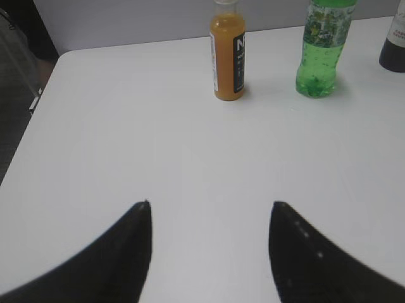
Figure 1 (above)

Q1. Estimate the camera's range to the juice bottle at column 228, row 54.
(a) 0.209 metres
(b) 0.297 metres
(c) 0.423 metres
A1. c

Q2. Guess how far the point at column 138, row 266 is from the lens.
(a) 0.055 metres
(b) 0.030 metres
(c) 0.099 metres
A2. c

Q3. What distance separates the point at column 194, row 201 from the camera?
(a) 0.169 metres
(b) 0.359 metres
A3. b

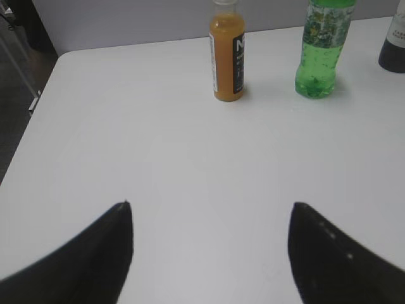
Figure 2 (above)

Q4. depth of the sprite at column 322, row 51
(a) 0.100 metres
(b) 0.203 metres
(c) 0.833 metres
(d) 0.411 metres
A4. d

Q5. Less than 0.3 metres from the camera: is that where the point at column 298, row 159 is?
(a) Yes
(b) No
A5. b

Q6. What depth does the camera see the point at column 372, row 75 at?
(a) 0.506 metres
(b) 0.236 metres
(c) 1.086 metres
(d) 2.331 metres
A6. a

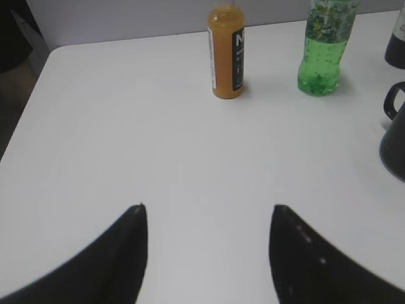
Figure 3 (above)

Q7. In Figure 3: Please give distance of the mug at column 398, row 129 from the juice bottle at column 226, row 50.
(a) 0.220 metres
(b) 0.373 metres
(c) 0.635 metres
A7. a

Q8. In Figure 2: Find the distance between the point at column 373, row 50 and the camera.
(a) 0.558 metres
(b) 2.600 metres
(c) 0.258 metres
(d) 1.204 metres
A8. a

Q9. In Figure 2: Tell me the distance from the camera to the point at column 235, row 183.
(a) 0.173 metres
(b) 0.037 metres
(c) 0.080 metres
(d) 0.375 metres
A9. d

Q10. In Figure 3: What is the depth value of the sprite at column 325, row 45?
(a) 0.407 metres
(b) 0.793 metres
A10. a

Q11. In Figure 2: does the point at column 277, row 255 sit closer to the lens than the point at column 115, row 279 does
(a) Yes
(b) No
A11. b

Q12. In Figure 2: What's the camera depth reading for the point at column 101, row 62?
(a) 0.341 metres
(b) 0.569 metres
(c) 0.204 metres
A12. b

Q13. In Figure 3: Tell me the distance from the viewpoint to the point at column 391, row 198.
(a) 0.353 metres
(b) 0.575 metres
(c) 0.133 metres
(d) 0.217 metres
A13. a

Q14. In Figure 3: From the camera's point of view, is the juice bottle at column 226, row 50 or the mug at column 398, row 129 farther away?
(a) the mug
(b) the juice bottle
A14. b

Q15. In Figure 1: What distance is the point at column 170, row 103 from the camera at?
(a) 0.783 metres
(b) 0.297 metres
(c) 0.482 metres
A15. c

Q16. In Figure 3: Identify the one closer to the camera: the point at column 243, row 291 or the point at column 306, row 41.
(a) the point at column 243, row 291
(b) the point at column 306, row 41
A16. a

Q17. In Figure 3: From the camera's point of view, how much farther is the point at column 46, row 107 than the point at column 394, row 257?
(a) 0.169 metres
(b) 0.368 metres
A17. a

